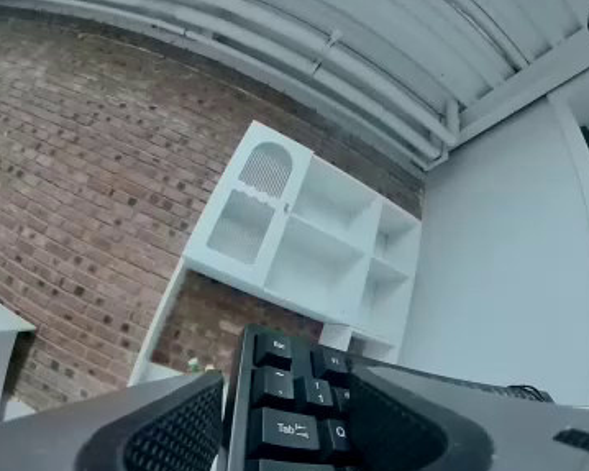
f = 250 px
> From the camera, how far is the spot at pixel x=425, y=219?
roughly 169.6 centimeters
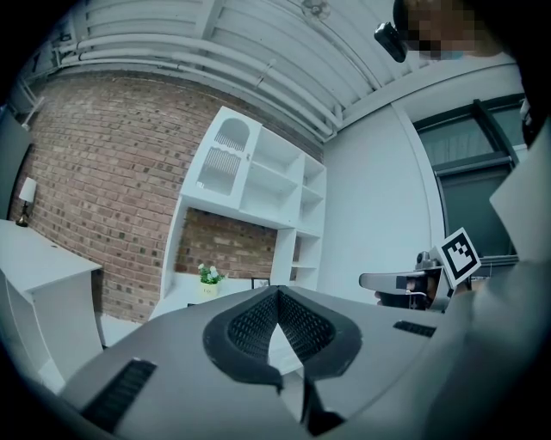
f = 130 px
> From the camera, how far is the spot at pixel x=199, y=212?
roughly 83.2 centimeters
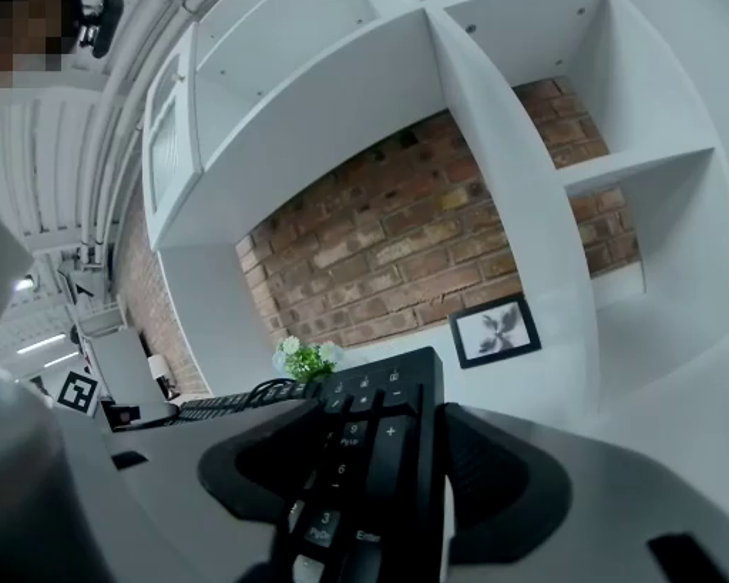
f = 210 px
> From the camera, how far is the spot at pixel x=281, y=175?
roughly 41.5 centimeters
